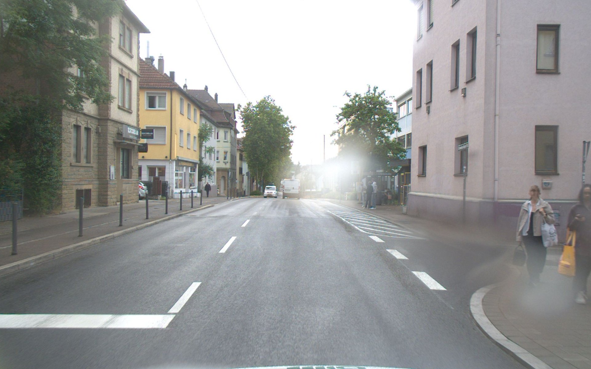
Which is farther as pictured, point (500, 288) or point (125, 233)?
point (125, 233)

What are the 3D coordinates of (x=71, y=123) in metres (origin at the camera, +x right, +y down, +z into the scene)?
(-10.37, -2.69, 23.12)

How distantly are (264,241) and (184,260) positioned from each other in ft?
10.4

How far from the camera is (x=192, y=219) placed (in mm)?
19593

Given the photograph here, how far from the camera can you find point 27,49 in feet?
49.2

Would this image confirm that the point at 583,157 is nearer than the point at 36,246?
No

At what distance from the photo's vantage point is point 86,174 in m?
25.1

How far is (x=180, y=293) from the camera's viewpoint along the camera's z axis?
21.6 feet

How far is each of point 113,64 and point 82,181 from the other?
6.72 metres

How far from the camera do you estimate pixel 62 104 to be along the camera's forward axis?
22302mm

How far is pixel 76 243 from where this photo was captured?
443 inches

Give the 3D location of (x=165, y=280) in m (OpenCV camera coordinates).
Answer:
(-1.99, 1.40, 7.62)

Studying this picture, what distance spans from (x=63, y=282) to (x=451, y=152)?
15619mm

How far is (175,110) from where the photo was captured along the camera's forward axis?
42.7 m

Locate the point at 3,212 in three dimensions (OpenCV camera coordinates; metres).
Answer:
(-9.72, 0.89, 16.69)

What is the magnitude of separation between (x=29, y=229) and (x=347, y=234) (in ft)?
31.9

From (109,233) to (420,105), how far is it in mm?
16684

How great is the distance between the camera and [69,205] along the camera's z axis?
2293 cm

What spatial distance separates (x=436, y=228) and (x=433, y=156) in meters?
4.49

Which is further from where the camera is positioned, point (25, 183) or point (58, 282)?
point (25, 183)

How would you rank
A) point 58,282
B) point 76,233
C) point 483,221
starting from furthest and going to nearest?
point 483,221
point 76,233
point 58,282

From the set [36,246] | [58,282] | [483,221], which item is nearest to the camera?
[58,282]

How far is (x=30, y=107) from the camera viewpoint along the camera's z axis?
19661 mm
